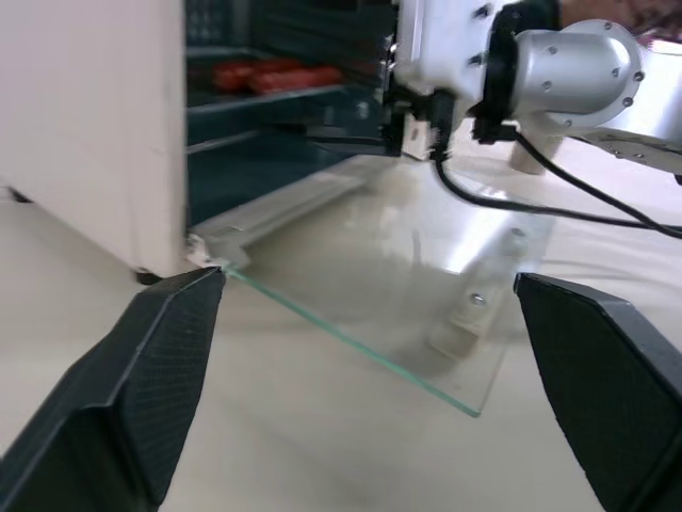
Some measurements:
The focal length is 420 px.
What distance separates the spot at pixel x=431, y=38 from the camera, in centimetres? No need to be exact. 19
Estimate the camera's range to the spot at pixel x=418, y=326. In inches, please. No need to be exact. 9
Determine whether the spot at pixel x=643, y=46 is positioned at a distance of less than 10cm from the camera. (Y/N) N
